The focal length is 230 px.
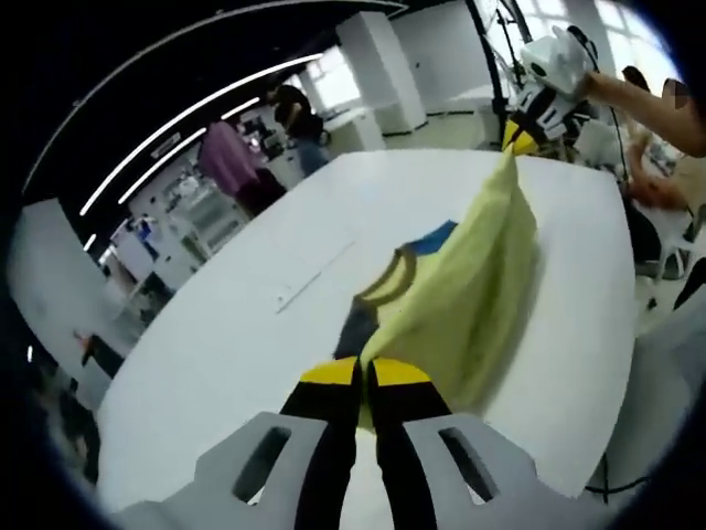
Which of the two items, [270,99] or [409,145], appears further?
[409,145]

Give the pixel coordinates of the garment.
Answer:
[469, 293]

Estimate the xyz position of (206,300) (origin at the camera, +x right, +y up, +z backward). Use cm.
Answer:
(-47.1, -12.4, -58.6)

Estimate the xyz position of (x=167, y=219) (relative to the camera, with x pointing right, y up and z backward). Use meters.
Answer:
(-1.814, 0.376, -1.582)

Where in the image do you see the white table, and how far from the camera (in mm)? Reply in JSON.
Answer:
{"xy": [243, 353], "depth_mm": 387}

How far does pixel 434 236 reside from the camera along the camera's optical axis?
421 mm

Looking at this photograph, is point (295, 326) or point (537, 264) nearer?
point (537, 264)

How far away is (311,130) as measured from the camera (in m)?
1.929

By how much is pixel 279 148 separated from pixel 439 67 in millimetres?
3657

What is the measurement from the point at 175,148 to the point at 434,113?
241.78 inches

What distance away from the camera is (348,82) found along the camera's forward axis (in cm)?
406.1

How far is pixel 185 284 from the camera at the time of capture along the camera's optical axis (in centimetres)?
75.2

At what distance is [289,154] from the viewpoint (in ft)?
7.176

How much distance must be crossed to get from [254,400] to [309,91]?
6.388 meters

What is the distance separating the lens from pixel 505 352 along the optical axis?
22.9cm

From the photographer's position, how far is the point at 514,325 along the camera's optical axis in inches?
9.77

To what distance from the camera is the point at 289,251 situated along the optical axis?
1.946ft

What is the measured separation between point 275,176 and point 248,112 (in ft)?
13.716

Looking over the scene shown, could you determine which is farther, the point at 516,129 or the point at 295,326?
the point at 295,326
